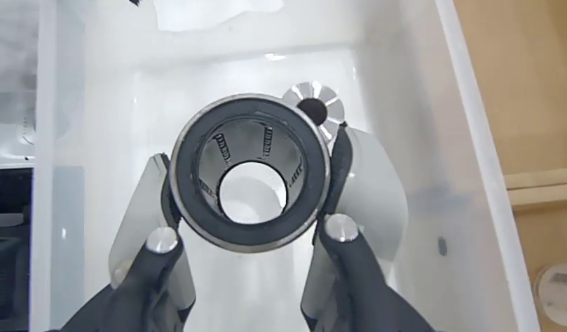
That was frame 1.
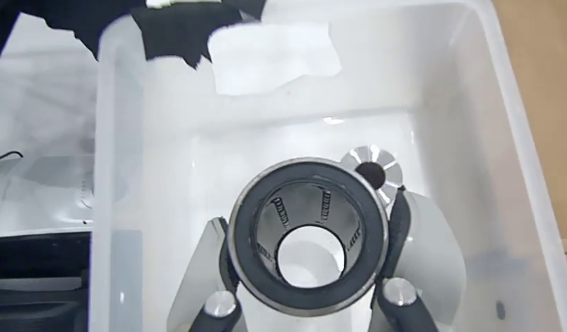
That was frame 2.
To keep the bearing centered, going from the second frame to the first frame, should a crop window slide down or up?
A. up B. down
A

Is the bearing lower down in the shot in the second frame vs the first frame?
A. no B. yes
B

